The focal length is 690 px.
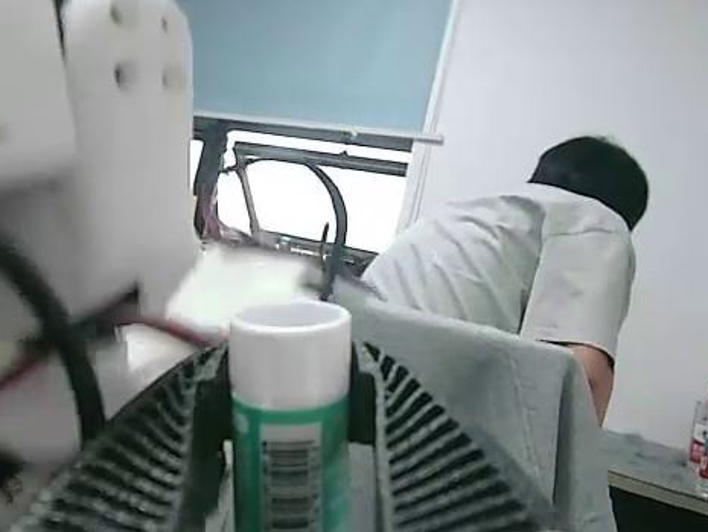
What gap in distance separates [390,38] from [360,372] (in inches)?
96.10

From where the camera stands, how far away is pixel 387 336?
59.4 cm

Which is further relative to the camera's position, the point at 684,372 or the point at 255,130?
the point at 255,130

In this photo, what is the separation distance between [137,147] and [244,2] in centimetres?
279.5

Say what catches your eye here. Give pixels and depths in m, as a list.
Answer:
- glue stick (291, 473): 0.119 m

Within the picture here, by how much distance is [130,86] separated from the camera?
0.383ft

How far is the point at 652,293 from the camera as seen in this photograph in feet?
6.446

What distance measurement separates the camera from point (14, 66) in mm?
97

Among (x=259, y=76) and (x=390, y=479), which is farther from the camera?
(x=259, y=76)

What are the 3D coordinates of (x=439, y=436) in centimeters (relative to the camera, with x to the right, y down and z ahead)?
(1.2, 2.4, 10.1)

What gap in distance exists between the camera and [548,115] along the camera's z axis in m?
2.155

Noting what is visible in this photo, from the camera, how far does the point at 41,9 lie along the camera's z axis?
0.326ft

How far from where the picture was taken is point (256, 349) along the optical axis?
11.6cm

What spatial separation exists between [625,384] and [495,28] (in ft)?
3.871

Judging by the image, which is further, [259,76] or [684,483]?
[259,76]

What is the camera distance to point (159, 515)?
0.278 feet

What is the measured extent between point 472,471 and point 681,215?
6.837 feet

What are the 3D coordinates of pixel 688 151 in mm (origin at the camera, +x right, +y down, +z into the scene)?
(947, -324, 1984)
